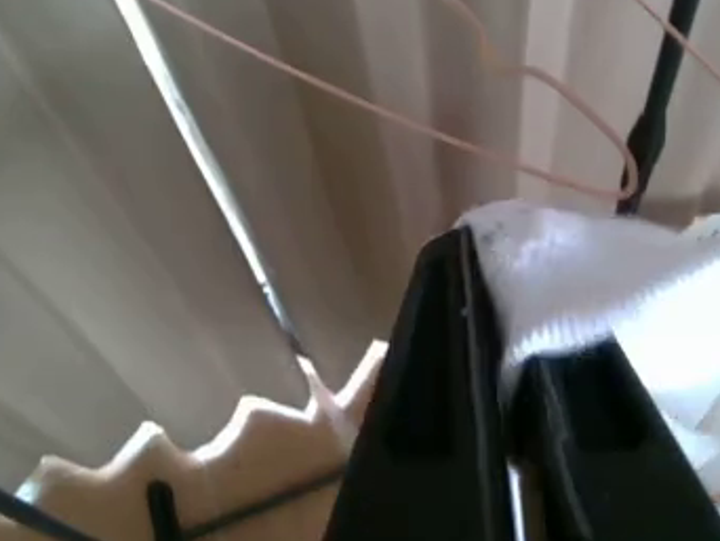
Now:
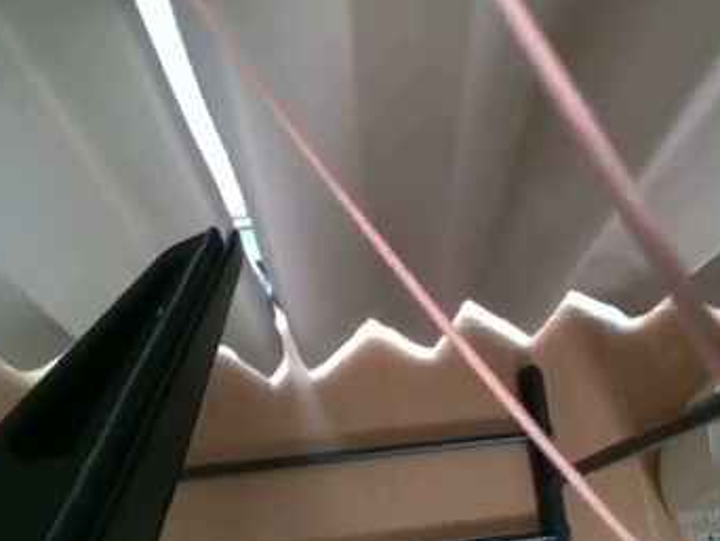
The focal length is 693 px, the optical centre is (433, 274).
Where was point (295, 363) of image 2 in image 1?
[323, 398]
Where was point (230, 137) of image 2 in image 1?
[224, 177]
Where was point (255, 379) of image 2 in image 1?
[288, 417]
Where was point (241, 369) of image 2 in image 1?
[273, 412]
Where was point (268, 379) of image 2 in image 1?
[301, 413]
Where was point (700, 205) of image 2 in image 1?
[593, 149]
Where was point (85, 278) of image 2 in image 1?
[136, 345]
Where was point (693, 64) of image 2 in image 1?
[525, 27]
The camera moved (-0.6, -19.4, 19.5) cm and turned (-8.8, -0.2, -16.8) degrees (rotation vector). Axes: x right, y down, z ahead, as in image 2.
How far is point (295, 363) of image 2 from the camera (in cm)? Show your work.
Match in image 1: (323, 398)
Lens distortion: small
With the camera's turn undone = (323, 398) rotated by (8.8, 0.2, 16.8) degrees = (311, 256)
Disparity in y = 256 - 363 = -107 px
Pixels from centre = 256 - 274 = -18 px
Depth = (focal length × move down - pixels from centre × move ahead) / disparity = (693 × (-19.4) - (-18) × 19.5) / (-107) = (-13444.2 - (-351)) / (-107) = -13093.2 / (-107) = 122.4 cm
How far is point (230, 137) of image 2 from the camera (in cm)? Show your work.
Match in image 1: (224, 177)
Lens distortion: small
With the camera's turn undone = (224, 177) rotated by (8.8, 0.2, 16.8) degrees = (272, 8)
Disparity in y = 8 - 137 = -129 px
Pixels from centre = 8 - 274 = -266 px
Depth = (focal length × move down - pixels from centre × move ahead) / disparity = (693 × (-19.4) - (-266) × 19.5) / (-129) = (-13444.2 - (-5187)) / (-129) = -8257.2 / (-129) = 64.0 cm
